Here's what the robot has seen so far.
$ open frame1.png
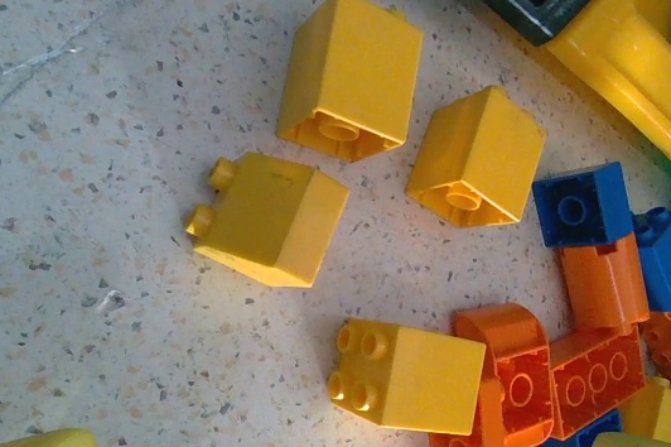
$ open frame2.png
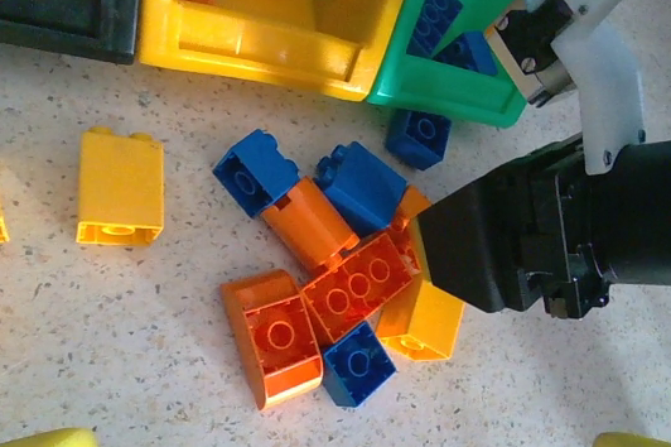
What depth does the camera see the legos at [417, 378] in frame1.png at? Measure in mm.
154 millimetres

